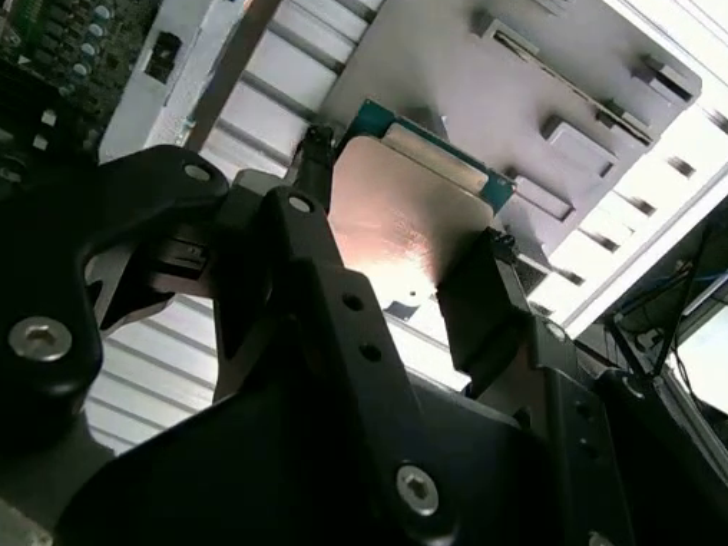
| the point at (608, 512) depth value | 7.5cm. |
| farthest of the point at (231, 202) and the point at (205, 341) | The point at (205, 341). |
| camera-to-point at (281, 103) distance | 39.9cm. |
